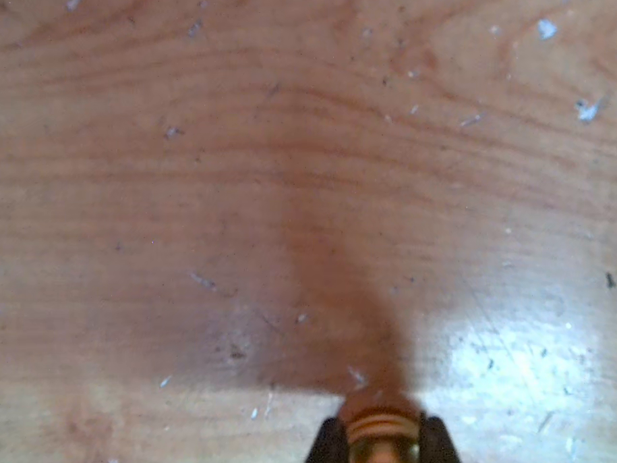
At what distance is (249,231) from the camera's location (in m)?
0.101

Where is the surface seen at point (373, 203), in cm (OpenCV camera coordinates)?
(1.5, -0.6, 9.6)

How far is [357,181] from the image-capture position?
0.311 feet

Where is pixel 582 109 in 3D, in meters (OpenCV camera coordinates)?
(0.056, -0.023, 0.084)

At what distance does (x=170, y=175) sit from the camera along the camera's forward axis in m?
0.100

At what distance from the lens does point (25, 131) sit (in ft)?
0.330

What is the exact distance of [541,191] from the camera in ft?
0.295

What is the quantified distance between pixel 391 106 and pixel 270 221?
0.034 metres

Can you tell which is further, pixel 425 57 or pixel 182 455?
pixel 182 455

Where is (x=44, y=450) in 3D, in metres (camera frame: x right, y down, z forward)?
(-0.062, 0.048, 0.126)

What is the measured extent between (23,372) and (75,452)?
0.074 feet

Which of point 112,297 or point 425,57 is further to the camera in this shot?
point 112,297

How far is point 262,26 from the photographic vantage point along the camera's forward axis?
3.44 inches

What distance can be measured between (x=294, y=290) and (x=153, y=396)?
0.139ft

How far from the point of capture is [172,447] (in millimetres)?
121

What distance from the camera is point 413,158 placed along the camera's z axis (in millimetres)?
92

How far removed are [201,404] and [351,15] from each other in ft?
0.294

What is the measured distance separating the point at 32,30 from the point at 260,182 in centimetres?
5.1

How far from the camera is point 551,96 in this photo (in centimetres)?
8.4

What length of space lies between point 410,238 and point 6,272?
3.49 inches
